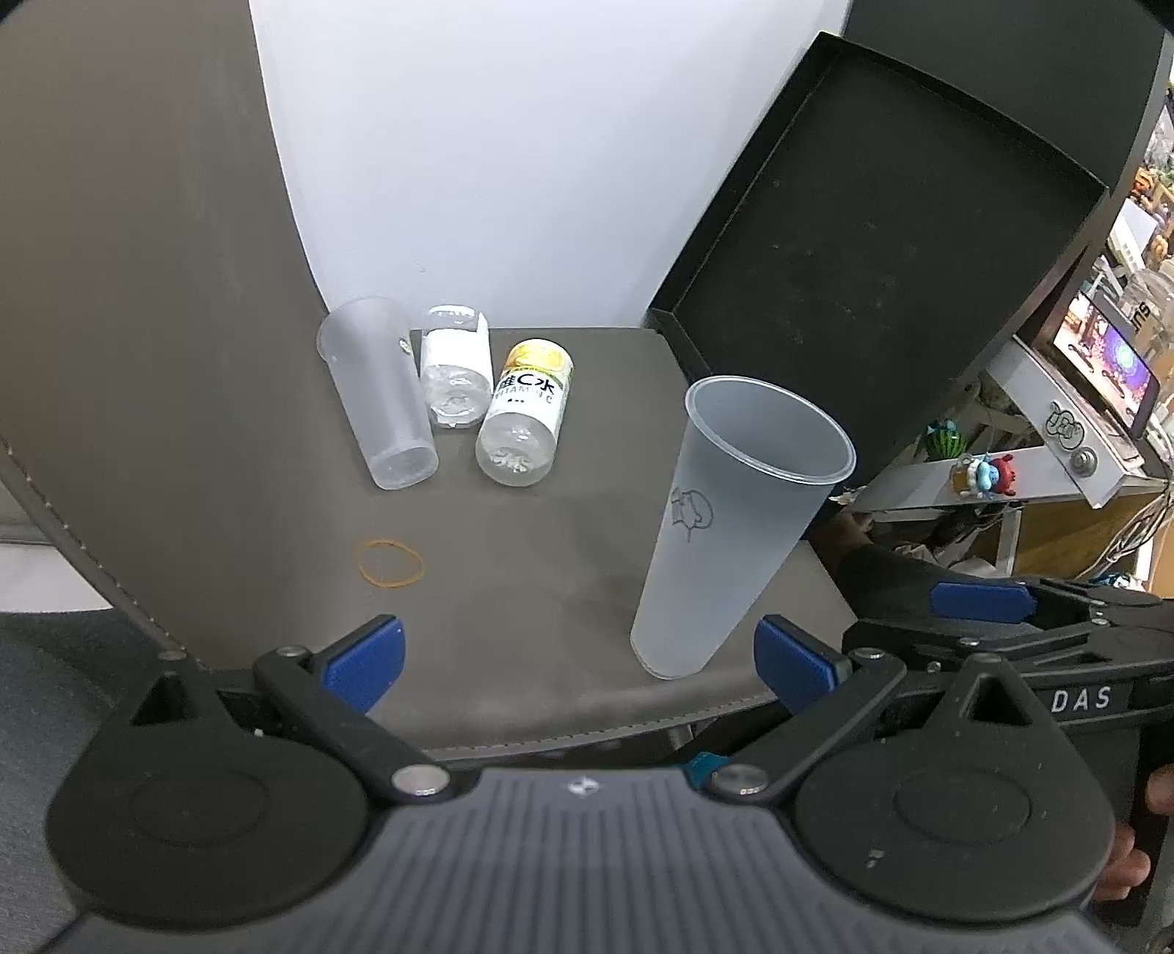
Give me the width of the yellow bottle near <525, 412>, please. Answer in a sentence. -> Side to side, the width of the yellow bottle near <525, 412> is about 0.057 m.
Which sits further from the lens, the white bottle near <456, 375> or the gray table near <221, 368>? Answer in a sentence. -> Between the gray table and the white bottle near <456, 375>, the more distant from the lens is the white bottle.
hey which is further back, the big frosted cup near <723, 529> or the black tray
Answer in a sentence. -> From the camera's viewpoint, the farther of the big frosted cup near <723, 529> and the black tray is the black tray.
